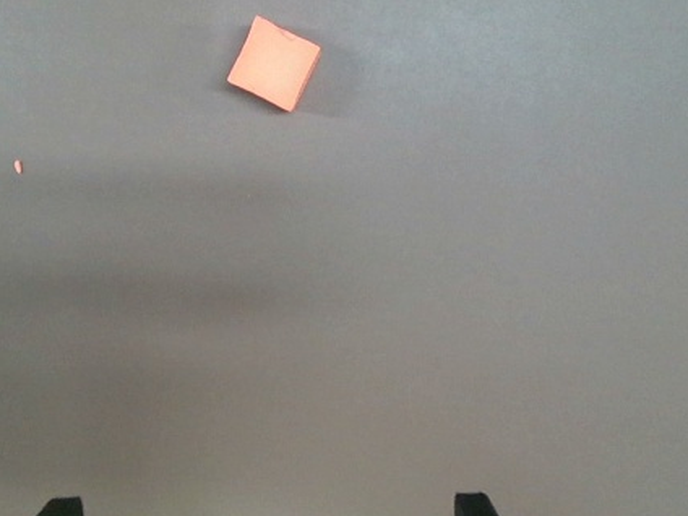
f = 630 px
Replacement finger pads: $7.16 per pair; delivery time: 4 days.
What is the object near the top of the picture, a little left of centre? It is an orange, roughly square block.
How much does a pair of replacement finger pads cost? $7.16 per pair
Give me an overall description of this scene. A plain grey surface, looking browner toward the bottom, fills the view and is mostly empty. A tilted orange block sits near the top, and a tiny orange piece lies by the left edge. Two dark tips, probably the gripper's fingers, show at the bottom edge.
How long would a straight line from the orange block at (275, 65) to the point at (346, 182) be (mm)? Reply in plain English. A string stretched from the orange block at (275, 65) to the point at (346, 182) would measure 135 mm.
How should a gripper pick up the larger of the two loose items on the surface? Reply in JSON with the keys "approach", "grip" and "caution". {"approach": "come down from above, turned to match the item's tilted edges", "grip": "close on two opposite sides with light, even pressure", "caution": "one edge looks slightly nicked, so avoid squeezing hard there"}
